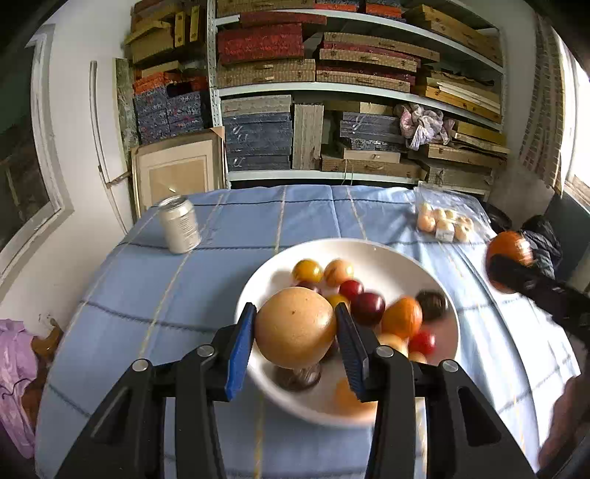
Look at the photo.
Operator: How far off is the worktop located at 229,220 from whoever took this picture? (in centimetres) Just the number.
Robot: 44.7
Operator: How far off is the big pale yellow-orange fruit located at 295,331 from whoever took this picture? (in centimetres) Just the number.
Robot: 9.9
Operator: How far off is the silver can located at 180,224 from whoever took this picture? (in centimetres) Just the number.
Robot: 33.3
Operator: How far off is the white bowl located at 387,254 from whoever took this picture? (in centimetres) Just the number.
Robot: 31.3
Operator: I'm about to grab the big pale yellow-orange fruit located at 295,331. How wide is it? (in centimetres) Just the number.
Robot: 3.9
